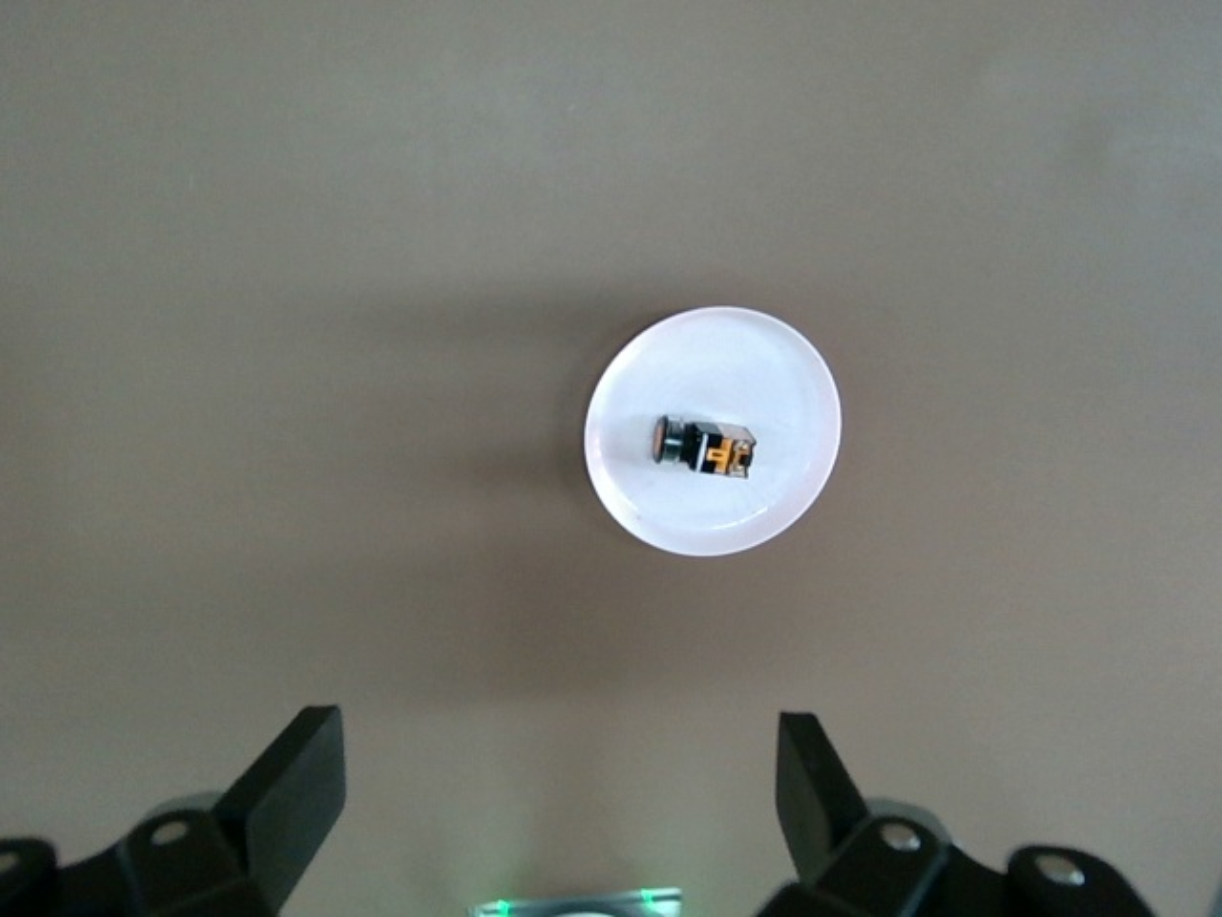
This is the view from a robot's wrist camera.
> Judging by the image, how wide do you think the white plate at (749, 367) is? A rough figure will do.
Just about 18cm.
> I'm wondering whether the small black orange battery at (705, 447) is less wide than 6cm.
yes
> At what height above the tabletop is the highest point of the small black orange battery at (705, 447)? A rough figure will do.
Its top is 4cm up.
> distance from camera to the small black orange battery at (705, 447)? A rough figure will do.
Looks like 51cm.
